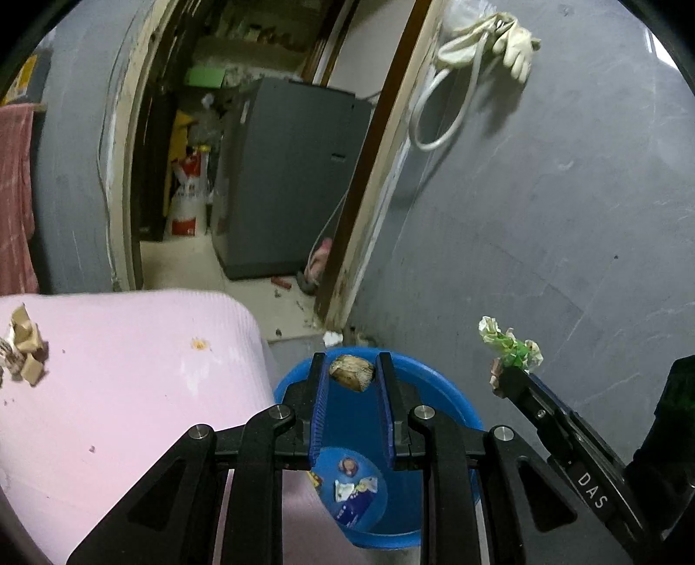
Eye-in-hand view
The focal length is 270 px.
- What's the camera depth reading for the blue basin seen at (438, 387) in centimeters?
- About 35.3 centimeters.
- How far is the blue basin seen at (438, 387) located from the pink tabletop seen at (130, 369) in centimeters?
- About 36.7 centimeters.
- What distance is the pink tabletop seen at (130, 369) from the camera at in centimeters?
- About 13.8 centimeters.
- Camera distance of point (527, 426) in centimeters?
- About 49.3 centimeters.
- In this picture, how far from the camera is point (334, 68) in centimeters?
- About 122.7 centimeters.
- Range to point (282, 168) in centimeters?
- About 90.2 centimeters.
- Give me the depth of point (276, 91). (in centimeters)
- About 70.1 centimeters.
